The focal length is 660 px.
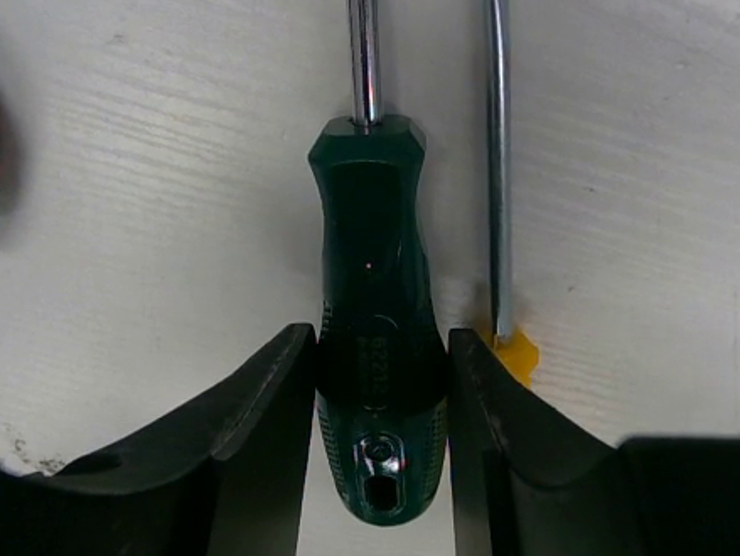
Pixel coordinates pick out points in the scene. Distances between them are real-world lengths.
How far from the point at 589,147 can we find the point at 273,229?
0.071 metres

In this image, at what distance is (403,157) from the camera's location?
0.126 m

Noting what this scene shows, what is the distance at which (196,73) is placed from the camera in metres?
0.131

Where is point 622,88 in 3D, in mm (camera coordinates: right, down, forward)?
(51, -38, 129)

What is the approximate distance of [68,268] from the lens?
157mm

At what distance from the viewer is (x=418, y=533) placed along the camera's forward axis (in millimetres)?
205

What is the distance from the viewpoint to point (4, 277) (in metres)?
0.159

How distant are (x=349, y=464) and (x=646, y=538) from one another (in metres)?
0.112

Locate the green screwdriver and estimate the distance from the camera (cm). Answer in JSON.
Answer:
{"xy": [371, 290], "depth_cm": 13.2}

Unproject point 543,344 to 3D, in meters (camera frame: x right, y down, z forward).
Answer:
(0.044, 0.017, 0.164)

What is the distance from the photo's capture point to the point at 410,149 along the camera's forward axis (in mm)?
126

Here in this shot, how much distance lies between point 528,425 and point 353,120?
0.235 feet

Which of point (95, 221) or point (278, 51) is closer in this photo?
point (278, 51)

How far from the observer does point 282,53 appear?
0.421ft

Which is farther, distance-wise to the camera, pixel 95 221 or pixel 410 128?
pixel 95 221

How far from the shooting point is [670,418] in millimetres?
176

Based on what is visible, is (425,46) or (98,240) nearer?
(425,46)

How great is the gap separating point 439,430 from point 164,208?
7.8cm

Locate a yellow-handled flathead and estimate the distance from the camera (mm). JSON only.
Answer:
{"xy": [496, 105], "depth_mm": 130}
